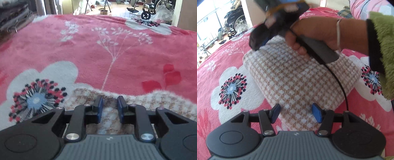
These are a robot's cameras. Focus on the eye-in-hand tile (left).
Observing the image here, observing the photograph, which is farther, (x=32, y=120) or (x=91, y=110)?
(x=91, y=110)

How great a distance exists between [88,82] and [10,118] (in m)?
0.186

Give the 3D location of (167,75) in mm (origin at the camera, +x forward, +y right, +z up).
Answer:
(261, 159, 9)

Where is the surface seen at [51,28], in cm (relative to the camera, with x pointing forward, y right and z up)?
(47.4, -20.1, 21.2)

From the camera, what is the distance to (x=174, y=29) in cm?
42.2

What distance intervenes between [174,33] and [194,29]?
3.434 feet

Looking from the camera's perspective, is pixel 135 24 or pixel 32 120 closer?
pixel 32 120

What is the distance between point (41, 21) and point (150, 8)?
1.765 metres

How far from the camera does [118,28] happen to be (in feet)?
1.388

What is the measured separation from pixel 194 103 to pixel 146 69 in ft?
0.451

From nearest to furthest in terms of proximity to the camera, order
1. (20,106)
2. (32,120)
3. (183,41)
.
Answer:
(32,120), (20,106), (183,41)

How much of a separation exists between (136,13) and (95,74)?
2.004m

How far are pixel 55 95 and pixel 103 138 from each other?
0.654 feet

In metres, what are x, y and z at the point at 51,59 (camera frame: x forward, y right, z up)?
(0.324, -0.129, 0.053)

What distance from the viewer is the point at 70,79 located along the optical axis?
0.269 meters

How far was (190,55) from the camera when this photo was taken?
306 millimetres

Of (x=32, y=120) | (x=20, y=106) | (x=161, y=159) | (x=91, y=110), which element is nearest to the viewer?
(x=161, y=159)

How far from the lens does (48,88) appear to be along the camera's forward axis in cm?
25.1

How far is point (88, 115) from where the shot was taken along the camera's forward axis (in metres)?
0.093

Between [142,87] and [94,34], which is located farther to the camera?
[94,34]

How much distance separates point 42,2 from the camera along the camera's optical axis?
4.109 ft

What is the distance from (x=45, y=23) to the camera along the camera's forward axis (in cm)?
52.8

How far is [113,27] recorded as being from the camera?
0.427m
